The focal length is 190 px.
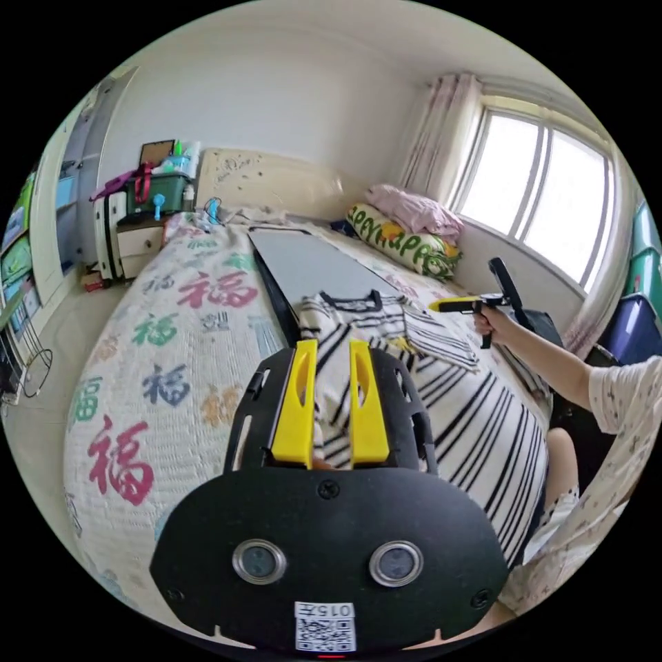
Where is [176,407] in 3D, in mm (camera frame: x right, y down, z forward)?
(-252, 111, 235)

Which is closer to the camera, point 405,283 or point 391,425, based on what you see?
point 391,425

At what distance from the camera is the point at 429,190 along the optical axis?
1597 mm

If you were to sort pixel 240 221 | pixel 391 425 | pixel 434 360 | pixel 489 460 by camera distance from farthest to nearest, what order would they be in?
pixel 240 221 → pixel 434 360 → pixel 489 460 → pixel 391 425

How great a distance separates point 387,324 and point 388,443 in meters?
0.521

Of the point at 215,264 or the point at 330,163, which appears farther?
the point at 330,163

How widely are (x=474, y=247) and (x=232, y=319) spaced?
6.709ft

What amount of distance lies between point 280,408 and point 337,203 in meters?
2.578

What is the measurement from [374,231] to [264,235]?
41.19 inches

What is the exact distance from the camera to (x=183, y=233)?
2.960 feet

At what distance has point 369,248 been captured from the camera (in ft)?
5.427

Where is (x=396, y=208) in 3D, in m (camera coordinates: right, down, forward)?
(0.550, -1.149, 1.441)

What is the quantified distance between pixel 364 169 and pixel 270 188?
1.230 meters

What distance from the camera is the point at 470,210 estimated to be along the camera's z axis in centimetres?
160.9

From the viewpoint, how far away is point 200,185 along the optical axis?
1.249m

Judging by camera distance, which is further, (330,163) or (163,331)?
(330,163)

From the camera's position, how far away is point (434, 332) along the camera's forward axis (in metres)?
0.600

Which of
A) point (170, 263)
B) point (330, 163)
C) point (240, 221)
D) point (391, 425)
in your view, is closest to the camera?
point (391, 425)

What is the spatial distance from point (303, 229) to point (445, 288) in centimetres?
127.3

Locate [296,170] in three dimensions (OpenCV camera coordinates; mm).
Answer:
(-405, -1814, 1607)

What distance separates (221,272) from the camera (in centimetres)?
60.9

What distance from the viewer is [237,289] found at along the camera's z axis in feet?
1.796

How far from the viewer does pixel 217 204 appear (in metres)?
1.144
